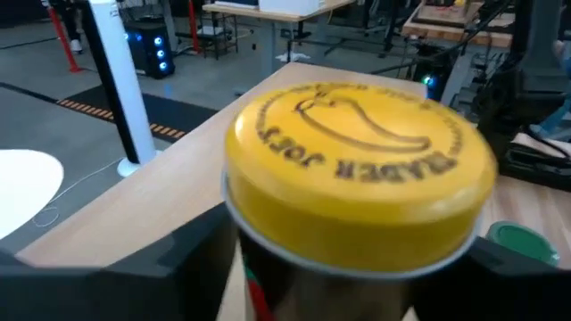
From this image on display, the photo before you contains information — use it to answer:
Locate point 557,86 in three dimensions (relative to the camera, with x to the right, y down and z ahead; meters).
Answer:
(0.360, -0.102, 0.383)

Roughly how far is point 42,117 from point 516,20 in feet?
9.992

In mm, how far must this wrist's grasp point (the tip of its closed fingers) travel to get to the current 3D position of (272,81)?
291

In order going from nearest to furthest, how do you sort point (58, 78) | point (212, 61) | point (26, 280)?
point (26, 280) < point (58, 78) < point (212, 61)

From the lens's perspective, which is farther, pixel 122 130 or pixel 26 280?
pixel 122 130

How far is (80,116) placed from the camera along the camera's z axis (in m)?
2.385

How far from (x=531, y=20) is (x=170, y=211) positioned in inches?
20.29

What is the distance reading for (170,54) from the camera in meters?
3.281

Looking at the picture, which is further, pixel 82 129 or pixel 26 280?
pixel 82 129

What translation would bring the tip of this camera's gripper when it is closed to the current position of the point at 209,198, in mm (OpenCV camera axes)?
(-61, 4, 80)

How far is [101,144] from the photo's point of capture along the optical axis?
2.045 m

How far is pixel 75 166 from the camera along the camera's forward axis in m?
1.834

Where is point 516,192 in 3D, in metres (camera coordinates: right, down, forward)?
(0.352, 0.045, 0.440)

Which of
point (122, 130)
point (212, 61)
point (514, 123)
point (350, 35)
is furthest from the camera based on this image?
point (350, 35)

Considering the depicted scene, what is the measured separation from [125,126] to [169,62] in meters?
1.956

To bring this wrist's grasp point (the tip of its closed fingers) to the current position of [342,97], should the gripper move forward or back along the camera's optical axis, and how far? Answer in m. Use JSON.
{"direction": "back", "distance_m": 0.049}

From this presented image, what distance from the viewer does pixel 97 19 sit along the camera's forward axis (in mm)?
1320

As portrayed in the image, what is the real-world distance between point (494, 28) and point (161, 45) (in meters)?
3.033

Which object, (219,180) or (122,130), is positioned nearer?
(219,180)

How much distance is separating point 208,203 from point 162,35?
11.532ft

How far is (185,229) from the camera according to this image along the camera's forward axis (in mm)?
77

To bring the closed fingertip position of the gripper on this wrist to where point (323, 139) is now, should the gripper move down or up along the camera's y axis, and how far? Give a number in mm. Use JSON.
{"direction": "up", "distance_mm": 23}

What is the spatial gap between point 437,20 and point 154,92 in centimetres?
252.4

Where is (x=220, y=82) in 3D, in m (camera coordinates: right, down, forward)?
(-0.725, -0.877, 3.138)

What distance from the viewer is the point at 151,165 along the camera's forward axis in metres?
0.216

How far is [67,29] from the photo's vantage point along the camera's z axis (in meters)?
3.385

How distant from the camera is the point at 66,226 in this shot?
0.166 m
